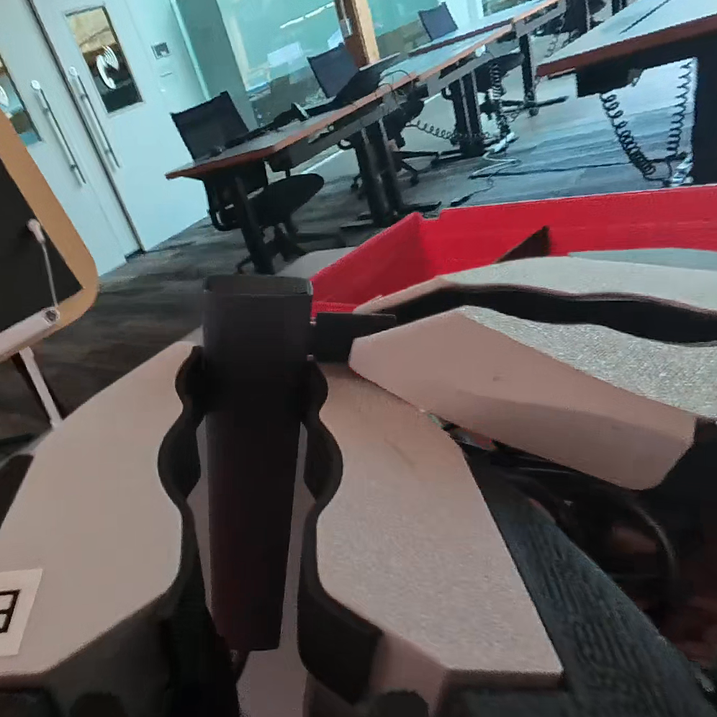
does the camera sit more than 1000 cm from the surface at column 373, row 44 no
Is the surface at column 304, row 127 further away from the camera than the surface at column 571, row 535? yes
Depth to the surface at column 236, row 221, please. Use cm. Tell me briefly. The surface at column 236, row 221 appears at a camera distance of 309.7 cm.
